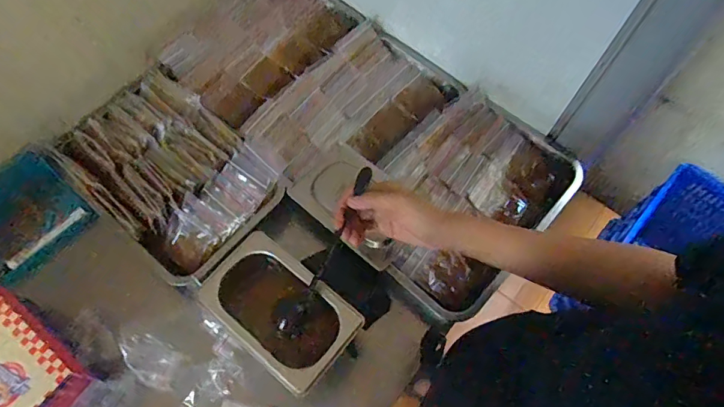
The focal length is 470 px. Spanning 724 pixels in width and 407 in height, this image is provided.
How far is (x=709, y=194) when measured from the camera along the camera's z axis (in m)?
1.196

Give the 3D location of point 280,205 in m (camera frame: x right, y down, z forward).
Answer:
(-0.114, 0.002, 0.652)

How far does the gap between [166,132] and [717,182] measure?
4.191 ft

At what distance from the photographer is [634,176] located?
127.1 centimetres

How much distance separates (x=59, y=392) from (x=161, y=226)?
0.718 ft

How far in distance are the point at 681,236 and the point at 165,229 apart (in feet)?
4.151

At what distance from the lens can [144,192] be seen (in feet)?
2.101

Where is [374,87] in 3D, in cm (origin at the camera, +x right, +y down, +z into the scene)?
(2.0, -18.3, 74.2)

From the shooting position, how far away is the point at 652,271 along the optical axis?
46.7 centimetres

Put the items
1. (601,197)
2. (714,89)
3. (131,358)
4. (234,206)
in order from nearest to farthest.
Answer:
(131,358)
(234,206)
(714,89)
(601,197)

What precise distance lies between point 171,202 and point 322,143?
0.742ft

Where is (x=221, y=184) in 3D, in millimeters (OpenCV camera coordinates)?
(-195, -26, 654)

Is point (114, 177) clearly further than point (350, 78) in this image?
No

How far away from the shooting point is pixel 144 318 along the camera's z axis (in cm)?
63.7

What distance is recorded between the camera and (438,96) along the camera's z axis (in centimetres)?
75.3

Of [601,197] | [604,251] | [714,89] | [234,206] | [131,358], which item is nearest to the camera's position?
[604,251]

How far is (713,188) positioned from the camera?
1188mm

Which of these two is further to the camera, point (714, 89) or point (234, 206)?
point (714, 89)

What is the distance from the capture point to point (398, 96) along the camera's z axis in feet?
2.436

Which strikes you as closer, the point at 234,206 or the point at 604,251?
the point at 604,251

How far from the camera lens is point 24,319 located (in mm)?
542

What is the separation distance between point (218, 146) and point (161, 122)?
9.7 centimetres

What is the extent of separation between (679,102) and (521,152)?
67.9 cm
